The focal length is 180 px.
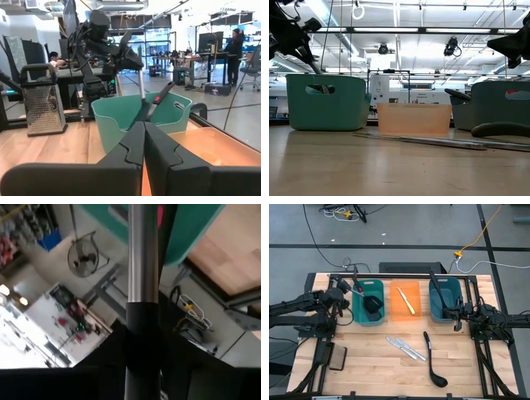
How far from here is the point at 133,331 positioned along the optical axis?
0.304 feet

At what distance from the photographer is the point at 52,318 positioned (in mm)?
4133

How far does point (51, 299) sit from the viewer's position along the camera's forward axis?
164.56 inches

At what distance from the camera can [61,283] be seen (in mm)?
4164

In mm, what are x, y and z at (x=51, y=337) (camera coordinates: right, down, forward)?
(-1866, 839, 4076)

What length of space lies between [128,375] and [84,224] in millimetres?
2784

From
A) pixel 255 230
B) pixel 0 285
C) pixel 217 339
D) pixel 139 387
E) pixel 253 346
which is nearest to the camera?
pixel 139 387

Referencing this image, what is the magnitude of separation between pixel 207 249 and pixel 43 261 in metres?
4.579

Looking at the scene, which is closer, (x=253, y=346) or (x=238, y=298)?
(x=238, y=298)

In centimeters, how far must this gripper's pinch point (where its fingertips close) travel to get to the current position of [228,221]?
22.2

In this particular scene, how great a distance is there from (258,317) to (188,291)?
65.79 inches

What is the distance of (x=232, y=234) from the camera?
25.1 centimetres

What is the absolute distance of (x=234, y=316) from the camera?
0.344 meters

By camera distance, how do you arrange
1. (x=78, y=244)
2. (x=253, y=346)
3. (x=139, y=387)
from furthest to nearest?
(x=78, y=244), (x=253, y=346), (x=139, y=387)

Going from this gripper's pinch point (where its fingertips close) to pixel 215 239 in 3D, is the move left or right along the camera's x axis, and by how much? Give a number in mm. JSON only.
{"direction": "right", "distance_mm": 124}

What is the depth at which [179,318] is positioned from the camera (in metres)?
2.290

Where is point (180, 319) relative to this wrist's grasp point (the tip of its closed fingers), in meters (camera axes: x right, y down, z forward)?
(0.635, 0.202, 2.185)

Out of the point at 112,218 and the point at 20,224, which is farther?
the point at 20,224

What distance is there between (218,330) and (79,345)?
10.022 feet

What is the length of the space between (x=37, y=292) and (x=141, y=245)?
4685mm

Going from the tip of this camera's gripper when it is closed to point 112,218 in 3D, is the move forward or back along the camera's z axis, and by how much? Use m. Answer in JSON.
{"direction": "forward", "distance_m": 0.124}

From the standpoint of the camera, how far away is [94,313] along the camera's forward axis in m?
2.646

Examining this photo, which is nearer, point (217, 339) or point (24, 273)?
point (217, 339)

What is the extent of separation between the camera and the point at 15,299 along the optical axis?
13.552 feet

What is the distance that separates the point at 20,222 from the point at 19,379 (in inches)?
127.85

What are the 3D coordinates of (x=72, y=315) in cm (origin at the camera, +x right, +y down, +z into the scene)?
(-138.7, 32.8, 412.7)

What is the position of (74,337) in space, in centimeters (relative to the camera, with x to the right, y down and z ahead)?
(-130.5, 81.9, 406.6)
